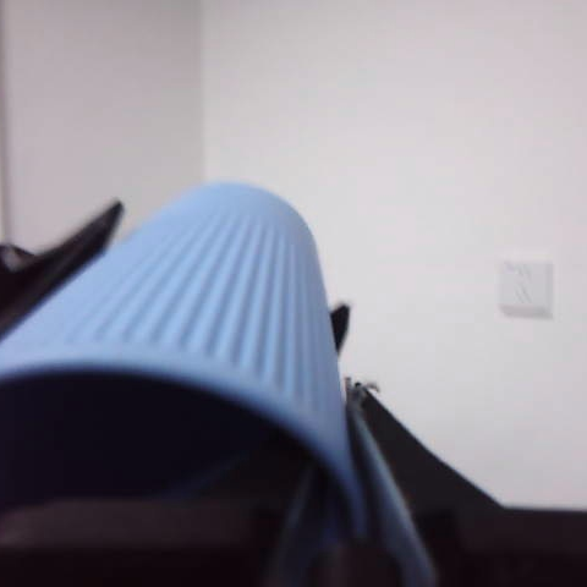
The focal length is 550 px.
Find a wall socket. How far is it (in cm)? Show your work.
Location: (525, 287)
Opposite edges: (525, 261), (525, 317)
Size in pixels = 317 - 261 = 56 px
Real size ≈ 9.4 cm
Depth = focal length × real size / size in pixels = 550 × 9.4 / 56 = 92.3 cm
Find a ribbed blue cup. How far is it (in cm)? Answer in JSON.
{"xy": [203, 306], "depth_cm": 9.7}
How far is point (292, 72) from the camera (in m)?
1.080
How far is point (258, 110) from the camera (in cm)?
112.5
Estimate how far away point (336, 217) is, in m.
1.089
